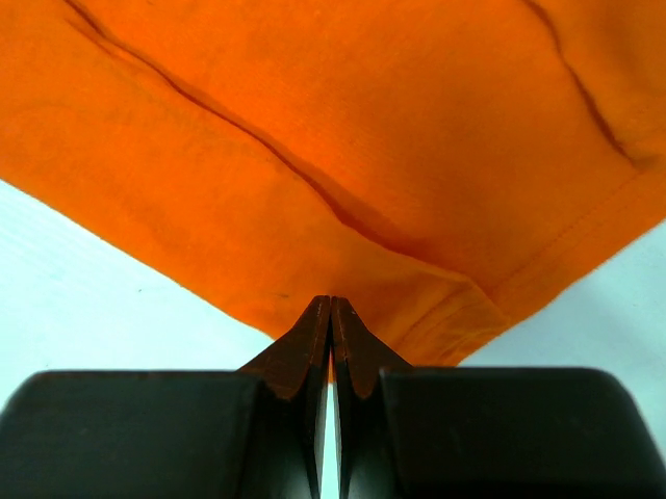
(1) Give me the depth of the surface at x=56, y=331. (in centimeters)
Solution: 17.8 cm
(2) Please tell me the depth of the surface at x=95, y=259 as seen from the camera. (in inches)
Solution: 6.3 in
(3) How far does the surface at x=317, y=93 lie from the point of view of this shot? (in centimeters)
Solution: 12.9 cm
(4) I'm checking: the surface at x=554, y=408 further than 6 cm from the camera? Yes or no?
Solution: no
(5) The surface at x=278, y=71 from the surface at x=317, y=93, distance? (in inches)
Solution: 0.5 in
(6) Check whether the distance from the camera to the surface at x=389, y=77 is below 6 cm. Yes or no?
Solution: no
